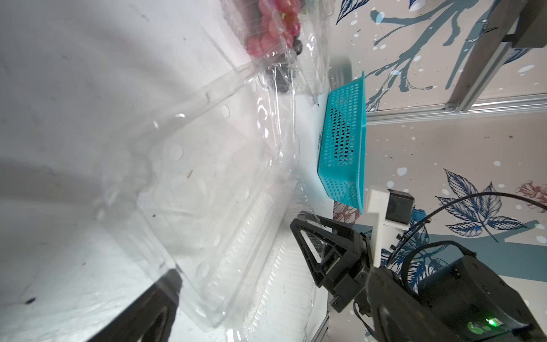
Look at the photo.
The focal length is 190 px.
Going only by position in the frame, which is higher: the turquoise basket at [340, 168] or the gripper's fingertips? the turquoise basket at [340, 168]
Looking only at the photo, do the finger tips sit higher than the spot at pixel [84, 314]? yes
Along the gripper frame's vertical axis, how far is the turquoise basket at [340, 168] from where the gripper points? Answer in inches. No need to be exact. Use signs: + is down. 5
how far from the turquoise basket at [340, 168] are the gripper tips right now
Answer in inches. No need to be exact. 16
